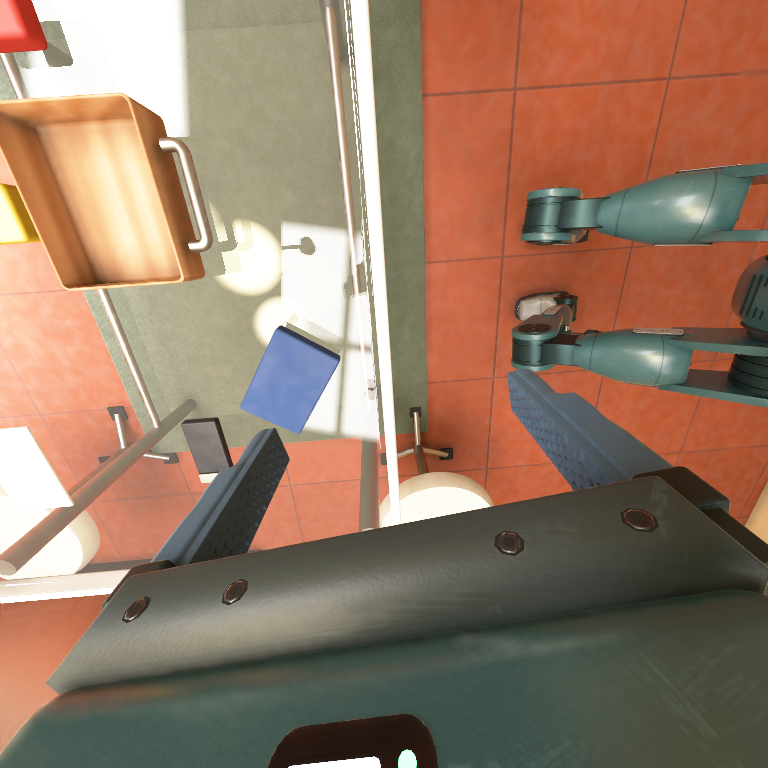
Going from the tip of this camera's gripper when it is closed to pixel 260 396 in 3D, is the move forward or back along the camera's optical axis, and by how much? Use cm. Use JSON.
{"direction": "forward", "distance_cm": 27.6}

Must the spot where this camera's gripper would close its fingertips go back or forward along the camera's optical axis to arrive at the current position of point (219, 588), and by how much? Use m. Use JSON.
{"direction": "back", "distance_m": 0.091}

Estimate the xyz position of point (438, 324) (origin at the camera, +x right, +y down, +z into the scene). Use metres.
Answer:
(0.202, -0.221, 1.175)

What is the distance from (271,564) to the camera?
0.062 meters

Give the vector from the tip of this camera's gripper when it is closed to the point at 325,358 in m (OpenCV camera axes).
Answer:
(-0.079, -0.050, 0.259)

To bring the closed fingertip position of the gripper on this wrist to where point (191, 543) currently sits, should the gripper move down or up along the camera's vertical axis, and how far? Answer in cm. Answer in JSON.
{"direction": "down", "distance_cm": 3.0}

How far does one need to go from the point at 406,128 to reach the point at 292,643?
3.882 feet

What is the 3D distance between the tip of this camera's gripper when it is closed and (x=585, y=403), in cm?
7.9

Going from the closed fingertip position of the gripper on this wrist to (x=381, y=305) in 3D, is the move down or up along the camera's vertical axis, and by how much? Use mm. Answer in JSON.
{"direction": "up", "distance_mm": 118}

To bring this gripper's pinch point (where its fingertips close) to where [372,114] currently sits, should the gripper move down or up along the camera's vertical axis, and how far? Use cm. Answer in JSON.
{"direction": "up", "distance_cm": 30.1}

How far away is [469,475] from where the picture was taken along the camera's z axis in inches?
57.47

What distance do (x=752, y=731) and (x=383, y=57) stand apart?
1244 mm

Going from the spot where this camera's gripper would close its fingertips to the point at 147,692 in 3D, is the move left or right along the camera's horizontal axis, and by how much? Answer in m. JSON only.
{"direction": "left", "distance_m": 0.038}

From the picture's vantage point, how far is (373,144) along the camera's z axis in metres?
0.344

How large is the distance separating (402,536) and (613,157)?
1.385 meters

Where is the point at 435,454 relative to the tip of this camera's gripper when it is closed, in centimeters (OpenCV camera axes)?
(21.7, 28.6, 120.8)

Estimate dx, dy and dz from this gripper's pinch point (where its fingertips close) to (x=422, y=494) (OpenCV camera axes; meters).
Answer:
(0.103, 0.288, 0.722)

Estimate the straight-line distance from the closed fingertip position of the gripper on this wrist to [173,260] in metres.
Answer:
0.374

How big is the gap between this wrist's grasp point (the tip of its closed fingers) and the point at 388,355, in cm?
29.3

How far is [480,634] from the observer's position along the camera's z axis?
0.140 feet
